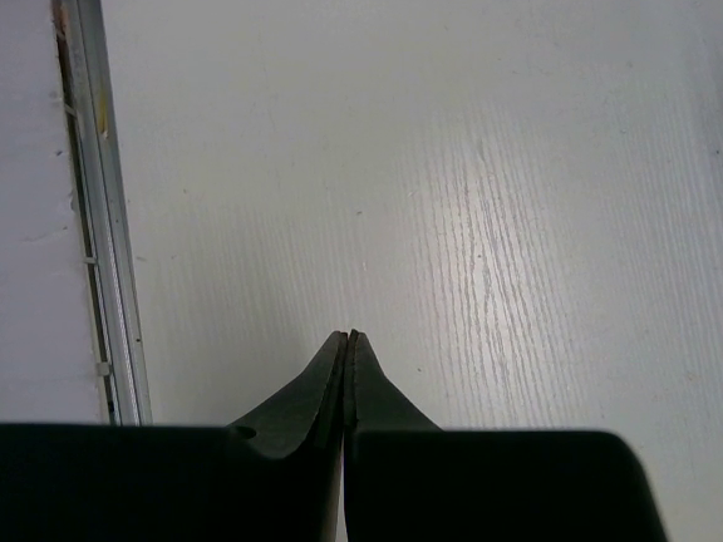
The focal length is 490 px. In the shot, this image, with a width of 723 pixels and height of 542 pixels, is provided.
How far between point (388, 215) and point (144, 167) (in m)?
0.145

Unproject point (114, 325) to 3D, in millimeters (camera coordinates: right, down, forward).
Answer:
(-140, 31, 278)

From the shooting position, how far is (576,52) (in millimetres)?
287

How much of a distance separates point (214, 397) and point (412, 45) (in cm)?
23.2

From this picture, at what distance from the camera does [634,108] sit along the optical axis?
28.1cm

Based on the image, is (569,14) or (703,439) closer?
(703,439)

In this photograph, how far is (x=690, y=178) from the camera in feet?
0.900

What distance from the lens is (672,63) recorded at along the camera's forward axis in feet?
0.930

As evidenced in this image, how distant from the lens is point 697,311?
10.42 inches

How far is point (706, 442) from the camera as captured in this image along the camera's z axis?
0.838 ft

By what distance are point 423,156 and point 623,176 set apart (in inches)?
4.47

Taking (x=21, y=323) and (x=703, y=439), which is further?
(x=21, y=323)

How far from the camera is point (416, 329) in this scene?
0.888ft

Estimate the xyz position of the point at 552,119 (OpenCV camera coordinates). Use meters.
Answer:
(0.110, -0.087, 0.282)

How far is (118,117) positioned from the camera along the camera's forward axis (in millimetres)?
295

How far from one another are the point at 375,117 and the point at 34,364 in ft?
0.780
